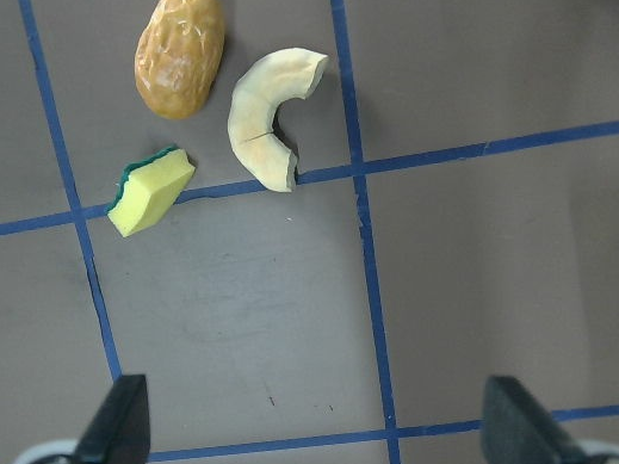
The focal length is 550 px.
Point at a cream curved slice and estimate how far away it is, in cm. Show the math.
Pixel: (288, 74)
Edges: (254, 174), (287, 49)
Apparent size = √((287 − 254)² + (174 − 49)²) = 129 px
Physical size ≈ 9.3 cm
Distance from the camera = focal length × physical size ÷ apparent size = 550 × 9.3 ÷ 129 = 39.7 cm
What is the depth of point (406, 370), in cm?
46.5
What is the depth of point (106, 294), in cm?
47.9
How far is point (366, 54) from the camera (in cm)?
42.3
